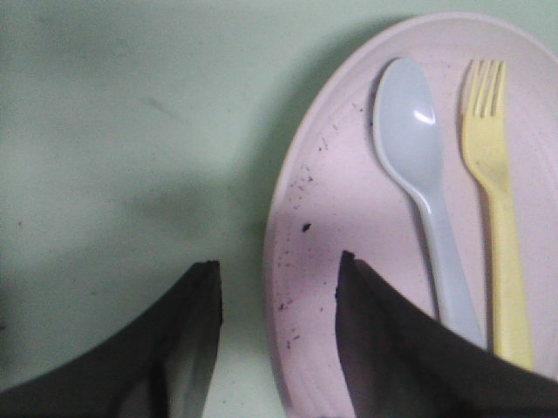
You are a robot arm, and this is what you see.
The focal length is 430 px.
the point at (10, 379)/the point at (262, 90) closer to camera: point at (10, 379)
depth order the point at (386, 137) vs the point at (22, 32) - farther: point at (386, 137)
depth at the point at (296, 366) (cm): 14.5
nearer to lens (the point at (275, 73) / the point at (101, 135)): point at (101, 135)
